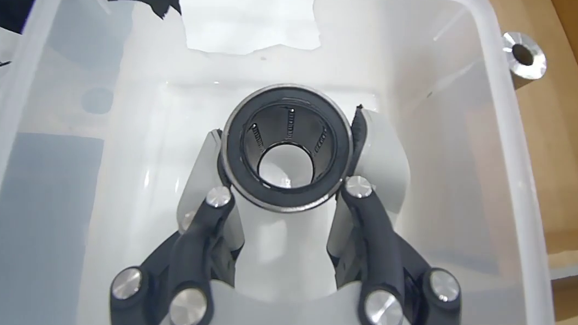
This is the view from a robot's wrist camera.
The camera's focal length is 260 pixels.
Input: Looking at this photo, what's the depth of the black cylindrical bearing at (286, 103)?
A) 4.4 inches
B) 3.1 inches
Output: A
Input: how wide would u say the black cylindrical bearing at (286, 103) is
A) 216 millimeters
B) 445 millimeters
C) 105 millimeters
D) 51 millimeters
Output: D
